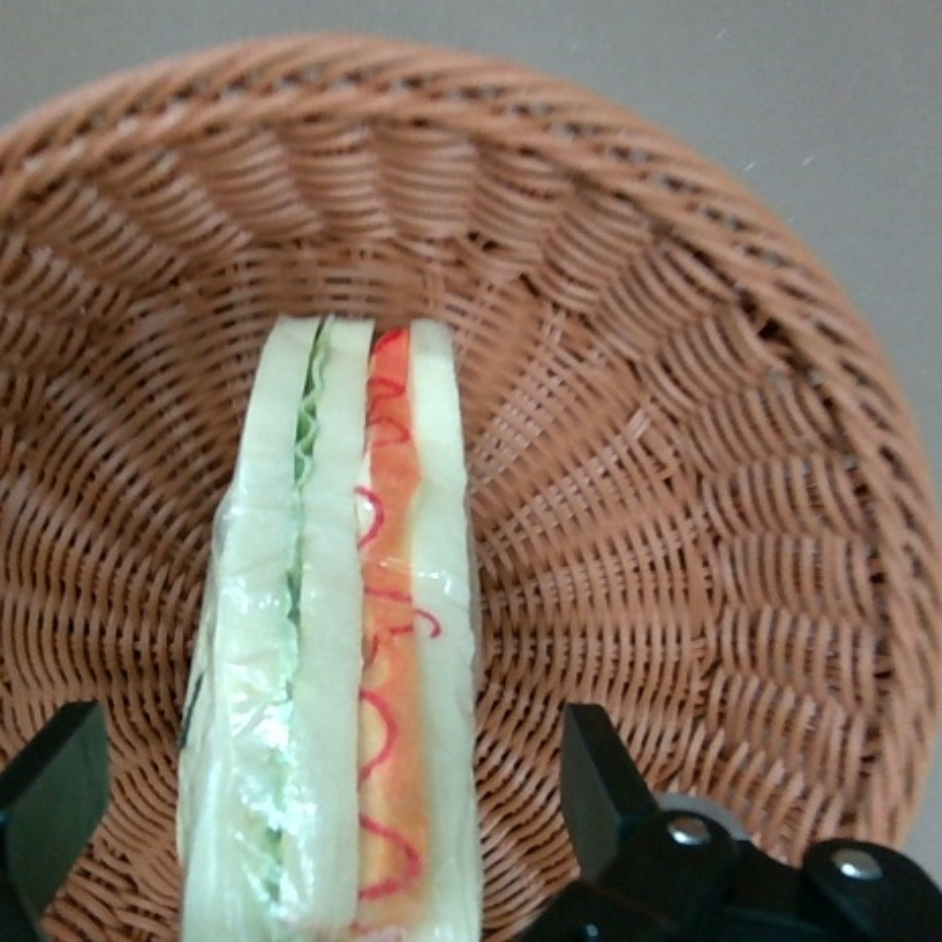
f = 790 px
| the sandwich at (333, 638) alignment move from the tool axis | 0.0 inches to the left; 0.9 inches up. |
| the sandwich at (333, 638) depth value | 5.8 inches. |
